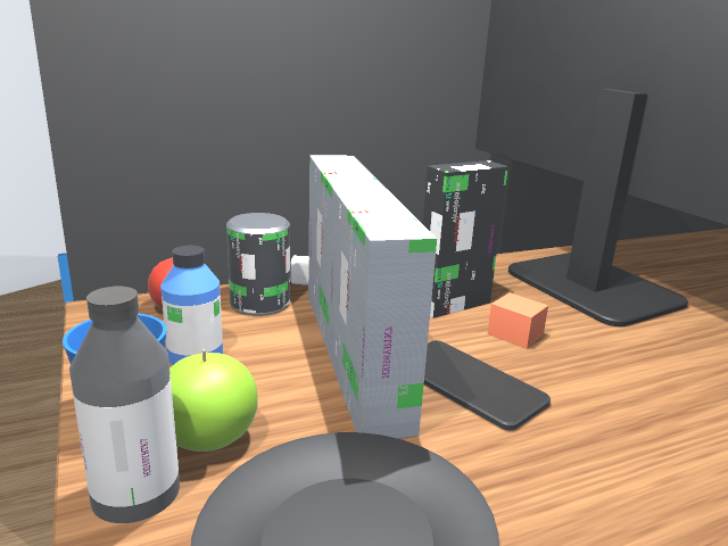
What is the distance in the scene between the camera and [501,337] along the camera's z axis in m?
0.718

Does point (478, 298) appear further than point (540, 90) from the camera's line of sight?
No

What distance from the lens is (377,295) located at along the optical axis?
47.8 cm

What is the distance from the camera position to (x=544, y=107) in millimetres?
907

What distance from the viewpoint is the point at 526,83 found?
3.061ft

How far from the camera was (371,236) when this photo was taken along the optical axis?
468 mm

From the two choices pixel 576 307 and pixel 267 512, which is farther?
pixel 576 307

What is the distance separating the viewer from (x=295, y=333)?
2.340 ft

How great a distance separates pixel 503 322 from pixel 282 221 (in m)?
0.291

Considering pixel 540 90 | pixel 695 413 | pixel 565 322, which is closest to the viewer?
pixel 695 413

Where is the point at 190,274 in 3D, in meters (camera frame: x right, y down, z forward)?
(-0.169, 0.002, 0.610)

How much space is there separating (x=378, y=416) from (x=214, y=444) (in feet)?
0.441

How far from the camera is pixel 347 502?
0.460 m

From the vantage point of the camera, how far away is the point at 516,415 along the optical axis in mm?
561

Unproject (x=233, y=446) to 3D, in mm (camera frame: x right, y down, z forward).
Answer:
(-109, 146, 523)

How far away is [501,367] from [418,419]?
16.2 centimetres

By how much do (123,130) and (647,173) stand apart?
0.802 metres

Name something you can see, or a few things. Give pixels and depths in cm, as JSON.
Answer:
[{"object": "block", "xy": [518, 320], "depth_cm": 69.6}, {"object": "bottle", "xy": [124, 411], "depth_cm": 41.0}, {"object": "phone", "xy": [481, 387], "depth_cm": 60.5}, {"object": "monitor", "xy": [691, 124], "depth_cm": 70.5}]
